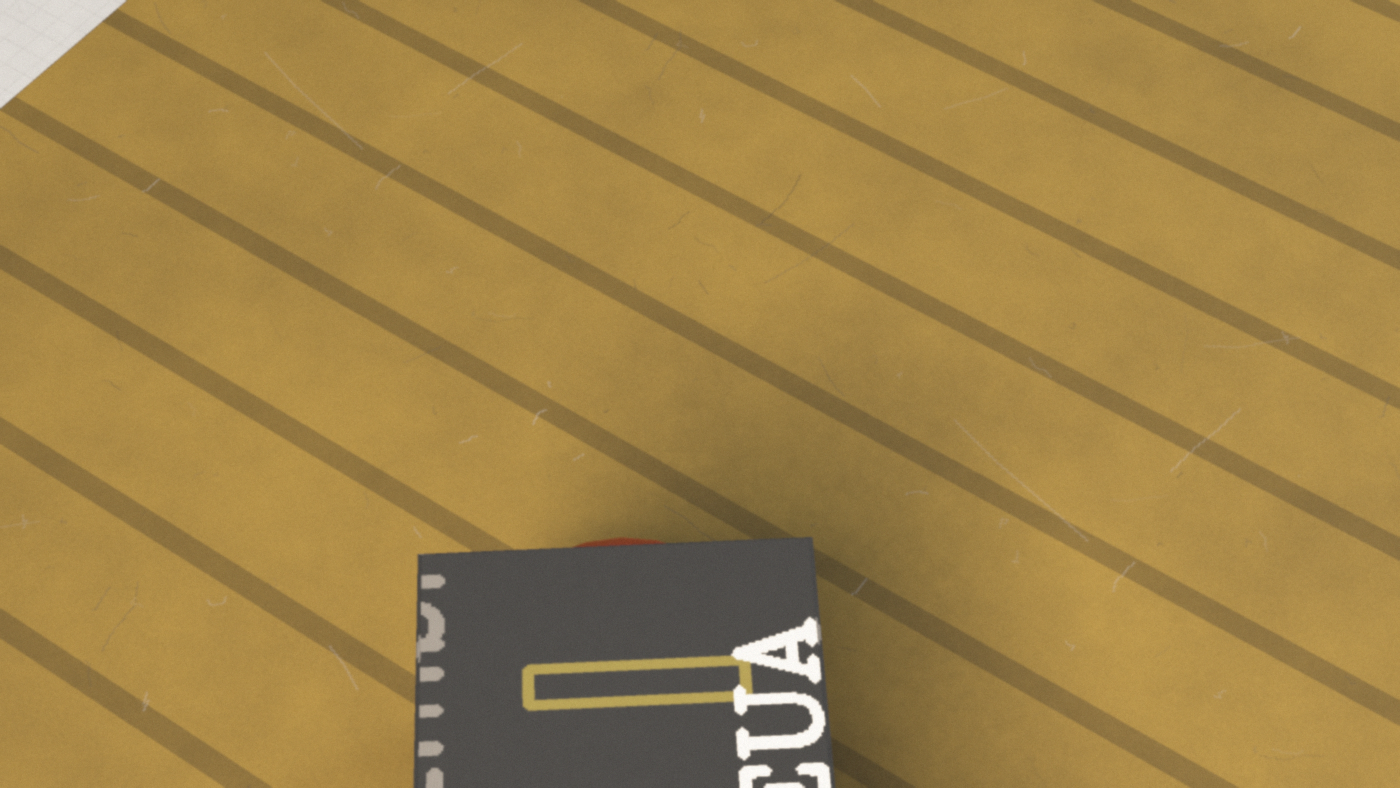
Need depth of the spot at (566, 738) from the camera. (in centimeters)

41.4cm

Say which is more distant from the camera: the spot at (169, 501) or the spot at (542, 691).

the spot at (169, 501)

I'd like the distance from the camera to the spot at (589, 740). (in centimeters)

41.4cm

